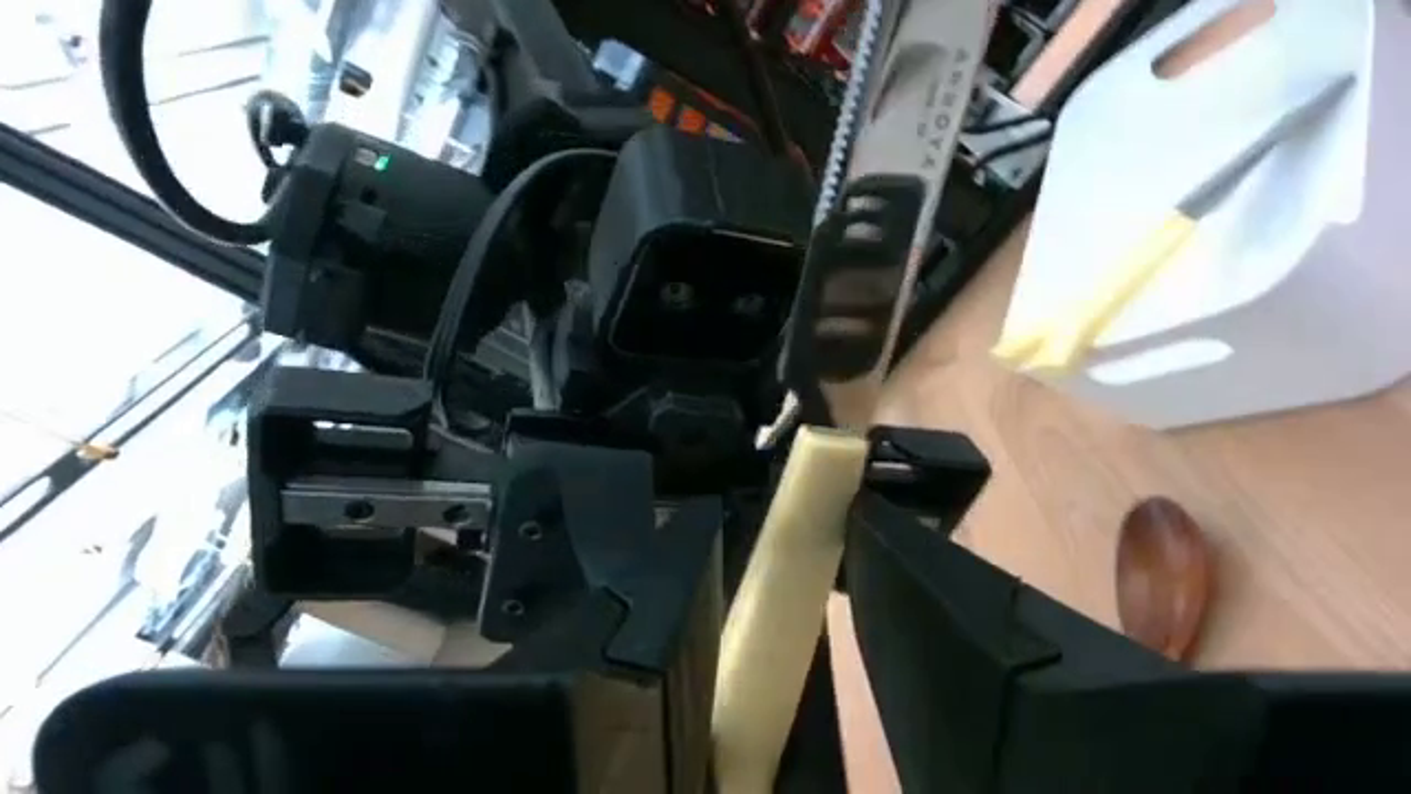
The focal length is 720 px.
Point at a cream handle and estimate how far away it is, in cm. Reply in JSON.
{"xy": [768, 629], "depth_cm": 10.4}
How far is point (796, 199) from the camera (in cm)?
17.0
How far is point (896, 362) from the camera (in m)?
0.641
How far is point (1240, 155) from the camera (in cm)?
36.1
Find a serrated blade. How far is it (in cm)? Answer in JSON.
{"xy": [894, 153], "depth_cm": 8.8}
